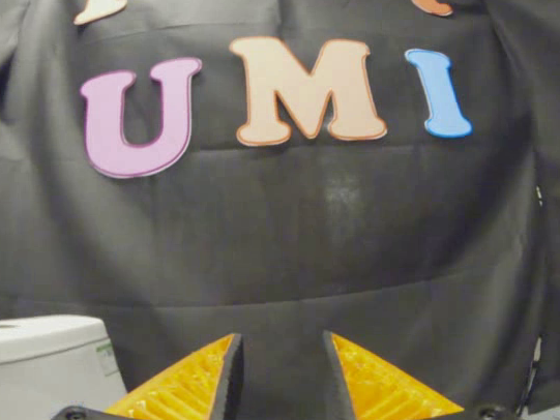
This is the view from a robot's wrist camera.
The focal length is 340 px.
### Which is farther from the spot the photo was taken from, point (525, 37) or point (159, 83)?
Point (525, 37).

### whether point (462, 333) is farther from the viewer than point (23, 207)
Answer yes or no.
Yes.

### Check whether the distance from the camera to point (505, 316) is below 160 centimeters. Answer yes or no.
Yes.

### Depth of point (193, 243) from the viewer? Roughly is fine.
66 centimeters.

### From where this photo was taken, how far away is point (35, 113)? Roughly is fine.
66 centimeters.

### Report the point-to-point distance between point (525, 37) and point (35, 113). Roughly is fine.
156 centimeters.

